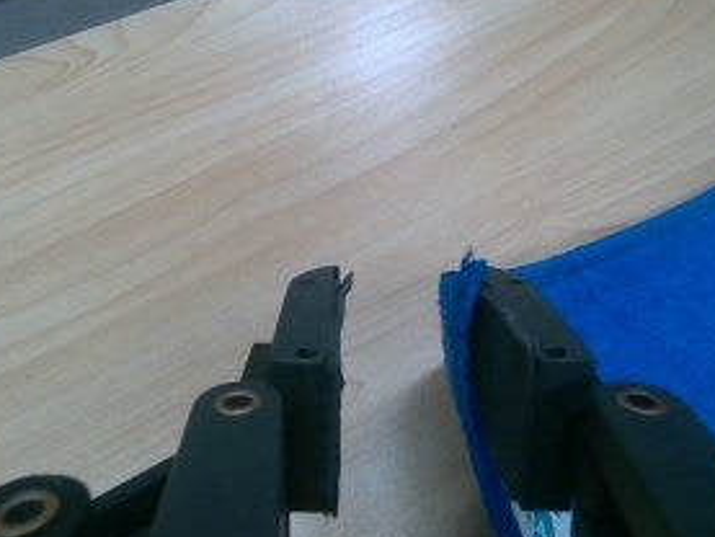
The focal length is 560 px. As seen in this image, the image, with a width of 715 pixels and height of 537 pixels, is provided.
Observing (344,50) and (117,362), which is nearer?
(117,362)

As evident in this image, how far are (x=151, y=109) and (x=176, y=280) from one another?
3.00 inches

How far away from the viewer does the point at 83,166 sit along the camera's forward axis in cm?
18.9

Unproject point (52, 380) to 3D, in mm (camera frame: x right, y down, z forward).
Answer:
(-83, 31, 148)

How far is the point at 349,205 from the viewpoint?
182mm

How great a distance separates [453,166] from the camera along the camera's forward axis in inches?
7.53

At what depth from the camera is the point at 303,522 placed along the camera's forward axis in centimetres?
13.1

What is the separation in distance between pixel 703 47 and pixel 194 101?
0.661ft

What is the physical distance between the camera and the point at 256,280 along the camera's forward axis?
166 millimetres

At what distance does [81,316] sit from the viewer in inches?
6.26

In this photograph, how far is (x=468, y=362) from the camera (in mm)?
108

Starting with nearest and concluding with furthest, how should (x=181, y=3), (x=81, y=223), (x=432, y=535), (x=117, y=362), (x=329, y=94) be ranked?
(x=432, y=535)
(x=117, y=362)
(x=81, y=223)
(x=329, y=94)
(x=181, y=3)

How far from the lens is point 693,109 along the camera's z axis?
208mm

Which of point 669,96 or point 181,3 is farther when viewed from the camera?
point 181,3

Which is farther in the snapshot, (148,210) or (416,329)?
(148,210)

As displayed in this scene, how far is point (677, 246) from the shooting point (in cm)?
17.3

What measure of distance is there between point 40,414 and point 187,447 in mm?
104

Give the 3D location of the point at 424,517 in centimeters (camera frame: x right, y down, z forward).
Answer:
(1.6, 5.9, 13.2)

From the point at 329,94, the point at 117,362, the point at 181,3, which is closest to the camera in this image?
the point at 117,362

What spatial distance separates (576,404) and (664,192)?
0.137m

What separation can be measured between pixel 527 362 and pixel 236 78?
0.175m

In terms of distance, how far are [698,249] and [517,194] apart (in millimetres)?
56

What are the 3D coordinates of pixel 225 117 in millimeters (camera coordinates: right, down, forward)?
(-48, -55, 203)
